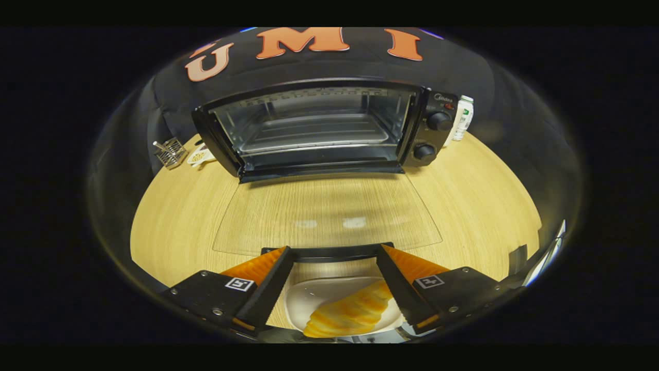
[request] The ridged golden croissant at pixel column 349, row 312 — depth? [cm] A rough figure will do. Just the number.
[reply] 14
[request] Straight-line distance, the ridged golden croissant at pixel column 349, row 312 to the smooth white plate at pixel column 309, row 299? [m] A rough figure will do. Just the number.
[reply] 0.06
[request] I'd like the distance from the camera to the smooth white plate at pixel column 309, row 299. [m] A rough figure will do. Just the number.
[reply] 0.17
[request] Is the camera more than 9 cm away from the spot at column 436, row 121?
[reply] Yes
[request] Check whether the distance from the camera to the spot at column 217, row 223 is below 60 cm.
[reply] Yes
